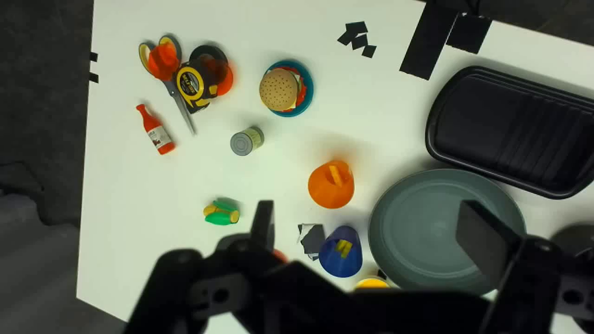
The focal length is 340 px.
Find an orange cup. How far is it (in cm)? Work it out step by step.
Position in the image: (331, 184)
Opposite edges: (310, 196), (352, 175)
Size in the image = √((352 − 310)² + (196 − 175)²) = 47 px
Actual size ≈ 8.3 cm
Distance from the camera = focal length × actual size ÷ size in the image = 340 × 8.3 ÷ 47 = 60.0 cm
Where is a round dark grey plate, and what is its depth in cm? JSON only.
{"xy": [421, 259], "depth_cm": 63.9}
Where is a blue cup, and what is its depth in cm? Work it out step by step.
Position in the image: (341, 254)
Opposite edges: (340, 226), (340, 277)
Size in the image = 277 − 226 = 51 px
Actual size ≈ 9.3 cm
Distance from the camera = focal length × actual size ÷ size in the image = 340 × 9.3 ÷ 51 = 62.0 cm
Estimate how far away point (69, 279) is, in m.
1.600
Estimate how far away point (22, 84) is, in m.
1.753
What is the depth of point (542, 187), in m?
0.533
